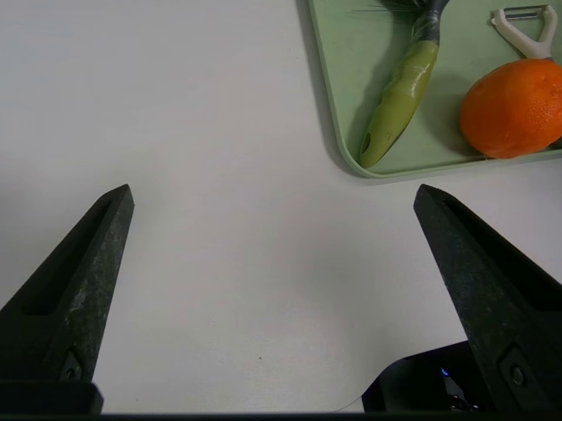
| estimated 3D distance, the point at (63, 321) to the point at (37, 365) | 10 millimeters. |
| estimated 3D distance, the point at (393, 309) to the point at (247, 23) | 259 millimeters. |
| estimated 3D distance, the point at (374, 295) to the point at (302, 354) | 74 millimeters. |
